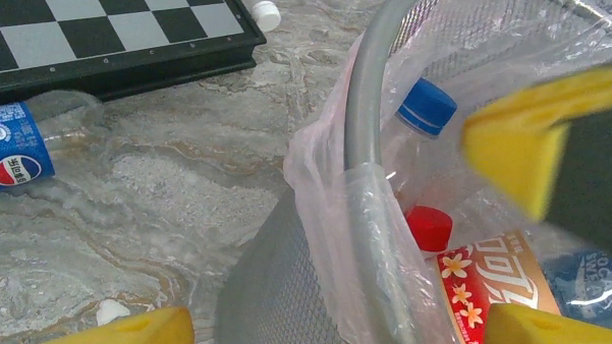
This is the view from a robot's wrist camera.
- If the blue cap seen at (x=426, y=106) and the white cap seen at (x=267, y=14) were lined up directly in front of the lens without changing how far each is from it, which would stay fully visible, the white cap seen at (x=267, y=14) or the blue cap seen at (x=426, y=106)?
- The blue cap
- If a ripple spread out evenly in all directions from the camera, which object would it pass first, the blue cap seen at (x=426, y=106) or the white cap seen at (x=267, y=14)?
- The blue cap
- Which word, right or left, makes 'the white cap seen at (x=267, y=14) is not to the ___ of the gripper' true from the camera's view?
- Right
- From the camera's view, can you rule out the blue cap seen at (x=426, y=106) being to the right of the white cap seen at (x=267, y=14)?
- No
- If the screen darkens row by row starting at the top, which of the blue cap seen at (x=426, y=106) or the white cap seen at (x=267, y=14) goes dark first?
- The white cap
